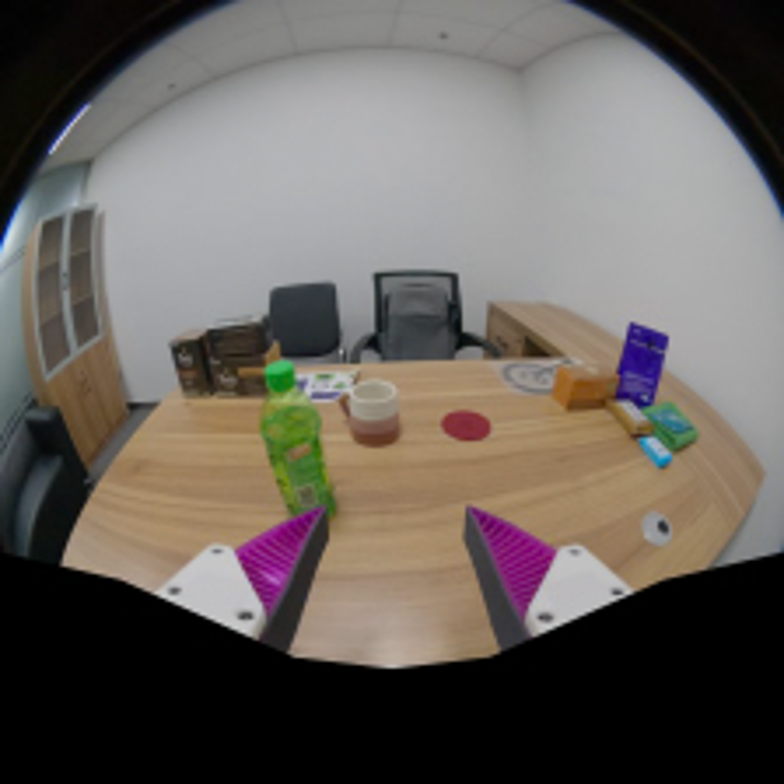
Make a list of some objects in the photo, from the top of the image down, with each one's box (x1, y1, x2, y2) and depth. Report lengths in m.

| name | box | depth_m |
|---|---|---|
| black office chair | [350, 270, 500, 364] | 1.302 |
| black office chair | [270, 284, 346, 364] | 1.539 |
| wooden cabinet | [486, 301, 564, 357] | 1.310 |
| dark brown box | [206, 315, 273, 360] | 0.561 |
| purple pouch | [616, 322, 668, 406] | 0.519 |
| dark brown box | [168, 329, 214, 396] | 0.574 |
| dark brown box | [210, 343, 280, 396] | 0.602 |
| green plastic bottle | [259, 360, 336, 518] | 0.272 |
| orange box | [553, 364, 620, 410] | 0.532 |
| white and brown mug | [340, 378, 399, 448] | 0.457 |
| red round coaster | [441, 410, 490, 441] | 0.530 |

